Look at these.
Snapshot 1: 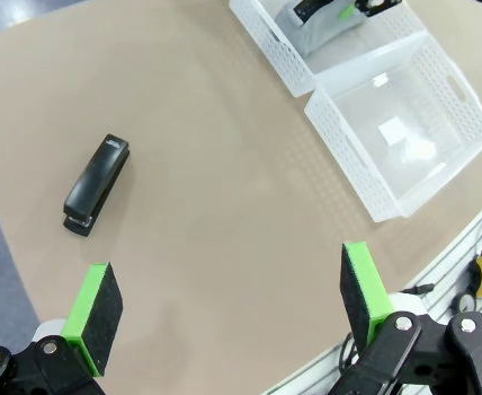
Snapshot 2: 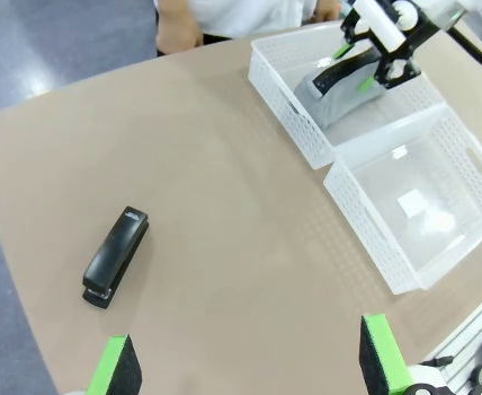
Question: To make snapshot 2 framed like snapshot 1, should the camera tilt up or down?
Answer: down

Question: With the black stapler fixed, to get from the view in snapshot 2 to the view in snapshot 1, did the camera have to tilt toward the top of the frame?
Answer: no

